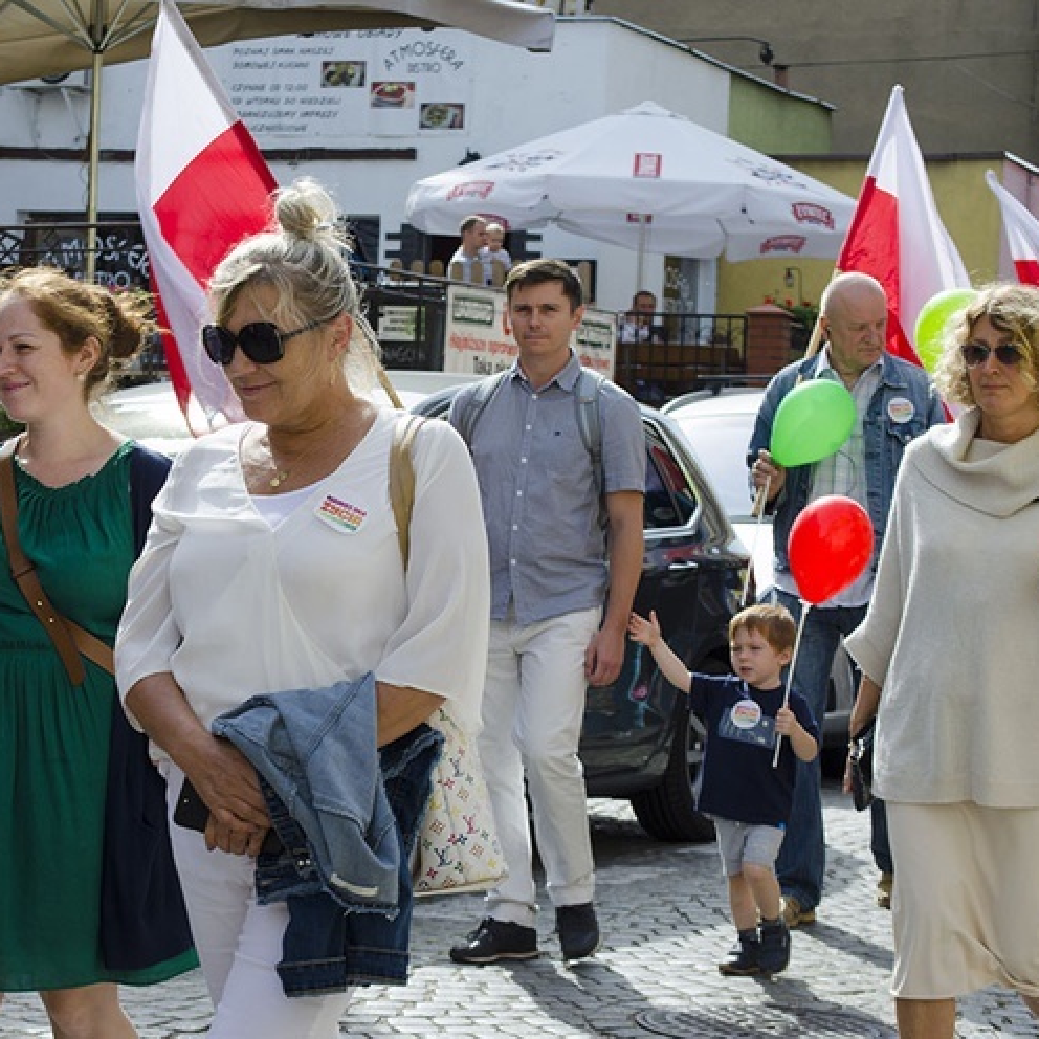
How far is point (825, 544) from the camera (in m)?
7.95
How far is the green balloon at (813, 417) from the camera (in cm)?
829.7
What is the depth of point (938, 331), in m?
8.62
